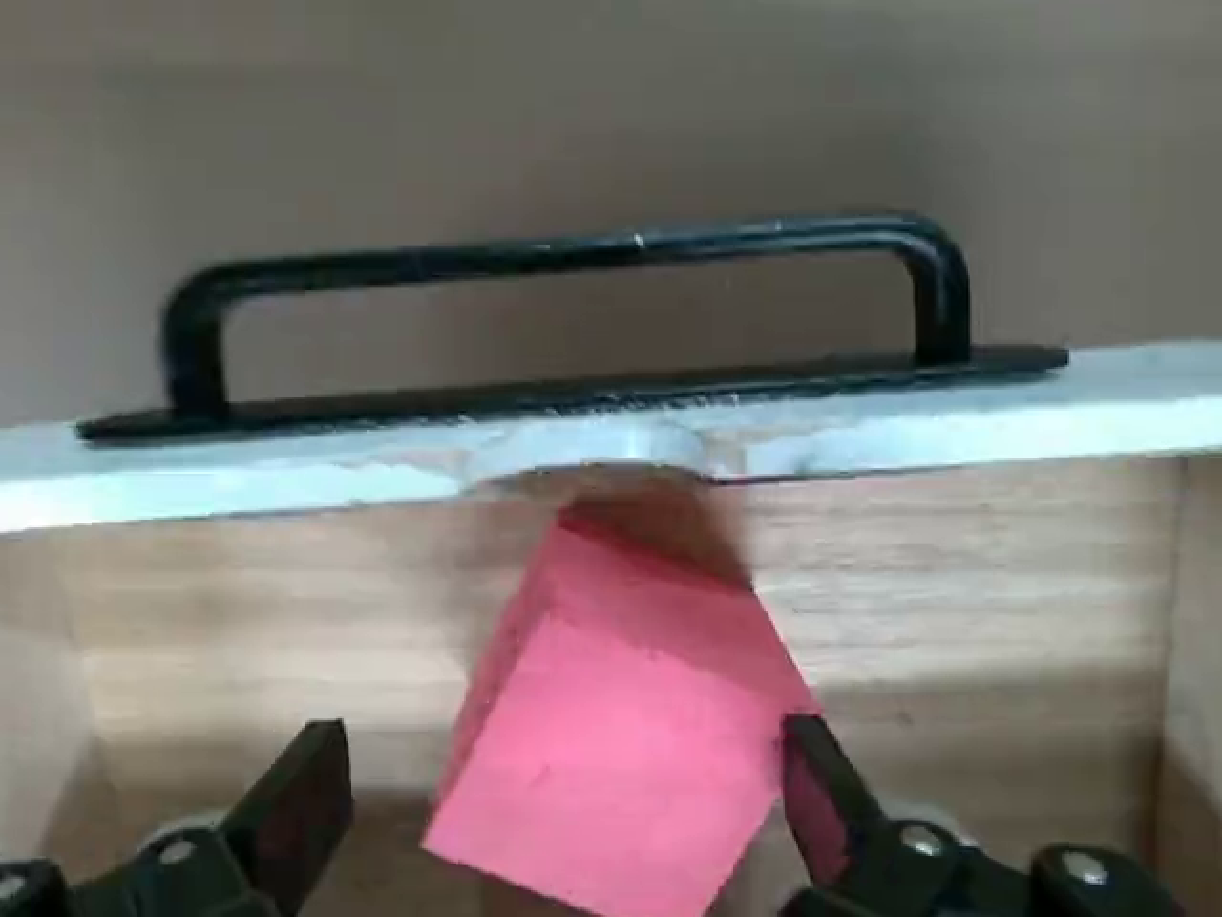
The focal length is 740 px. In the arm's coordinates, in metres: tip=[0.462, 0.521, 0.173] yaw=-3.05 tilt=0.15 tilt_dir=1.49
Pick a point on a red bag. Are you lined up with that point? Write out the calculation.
Red bag: at (623, 728)
Going straight down, the gripper lands at: (573, 720)
Offset right in the image ≈ 0.011 m
Offset up in the image ≈ 0.010 m
Image right, in the arm's axes = (cos(yaw), sin(yaw)) = (cos(-3.05), sin(-3.05)) = (-0.996, -0.091)
Image up, in the arm's axes = (-sin(yaw), cos(yaw)) = (0.091, -0.996)
Move = offset right × image right + offset up × image up = 0.011 × (-0.996, -0.091) + 0.010 × (0.091, -0.996) = (-0.010, -0.011) m
New position = tip + move = (0.462, 0.521) + (-0.010, -0.011) = (0.452, 0.510) m
Distance to move = √((-0.010)² + (-0.011)²) = 0.015 m
Lined up (within 0.02 m)? 0.015 < 0.02, so yes
